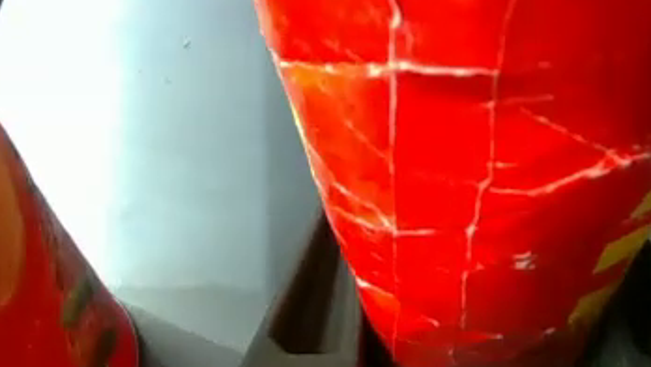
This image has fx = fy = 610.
Operator: Need depth of the spot at <227, 124> from the camera. (in millimetres) Roughly is fine.
Robot: 266 millimeters
Operator: How much extra depth does the spot at <120, 128> have over the spot at <171, 358>? (in millimetres) Roughly is fine.
Robot: 65 millimeters
Operator: What's the 3D distance the spot at <171, 358> to the spot at <227, 124>? (in millimetres) Roughly is fine.
Robot: 103 millimeters
